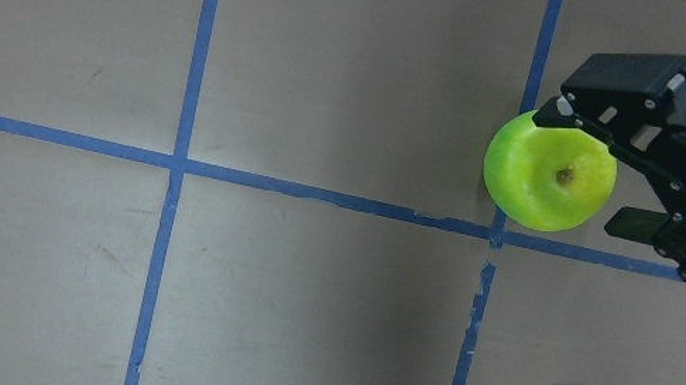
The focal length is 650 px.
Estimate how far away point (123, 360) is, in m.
0.489
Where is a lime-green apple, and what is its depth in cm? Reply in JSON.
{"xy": [549, 176], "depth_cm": 41.2}
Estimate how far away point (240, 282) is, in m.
0.484
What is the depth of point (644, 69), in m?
0.315
